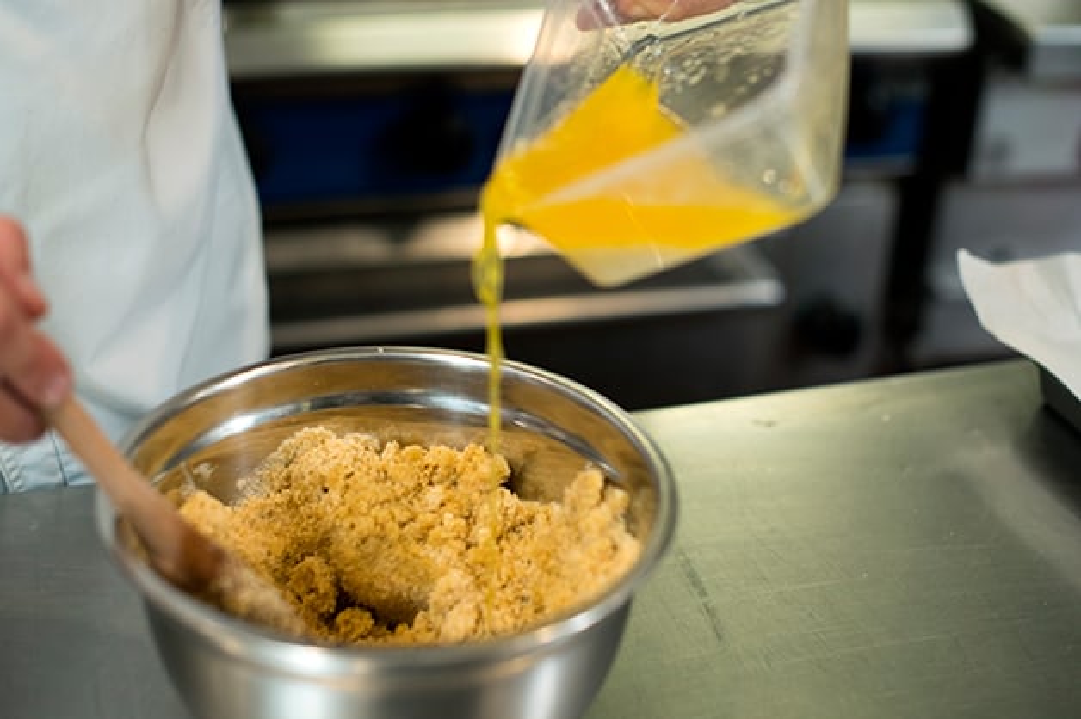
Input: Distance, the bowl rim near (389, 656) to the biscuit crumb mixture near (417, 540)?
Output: 18.3 centimeters
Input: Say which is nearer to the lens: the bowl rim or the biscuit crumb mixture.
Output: the bowl rim
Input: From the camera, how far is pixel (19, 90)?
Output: 102.7 centimeters
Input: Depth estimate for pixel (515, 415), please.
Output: 94.5 centimeters
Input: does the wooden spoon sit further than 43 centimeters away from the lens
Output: yes
